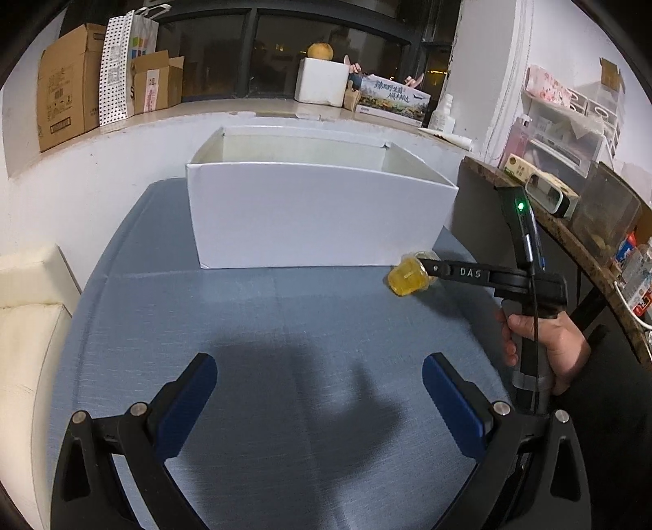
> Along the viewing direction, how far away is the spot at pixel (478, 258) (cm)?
101.3 centimetres
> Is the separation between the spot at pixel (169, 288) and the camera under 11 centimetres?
no
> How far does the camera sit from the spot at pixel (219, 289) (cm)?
23.9 centimetres
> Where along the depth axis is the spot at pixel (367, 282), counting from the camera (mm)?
283 millimetres
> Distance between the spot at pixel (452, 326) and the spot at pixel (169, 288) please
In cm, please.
31.1 centimetres
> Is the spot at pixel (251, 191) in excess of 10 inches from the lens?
no
